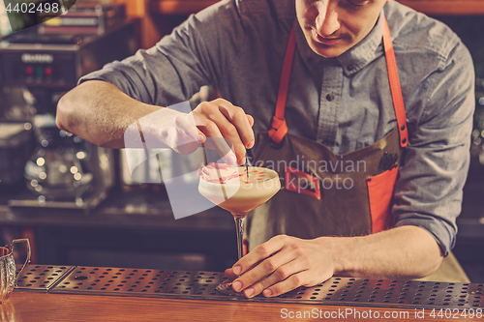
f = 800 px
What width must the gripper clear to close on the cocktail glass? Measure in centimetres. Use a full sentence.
A gripper closing on the cocktail glass needs an opening of about 9 centimeters.
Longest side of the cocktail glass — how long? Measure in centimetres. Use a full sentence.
The span of the cocktail glass along its longest direction is 18 centimeters.
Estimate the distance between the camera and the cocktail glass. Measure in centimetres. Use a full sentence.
The distance between the lens and the cocktail glass is 112 centimeters.
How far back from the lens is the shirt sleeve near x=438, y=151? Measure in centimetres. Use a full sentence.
The camera's distance to the shirt sleeve near x=438, y=151 comes out to 128 centimeters.
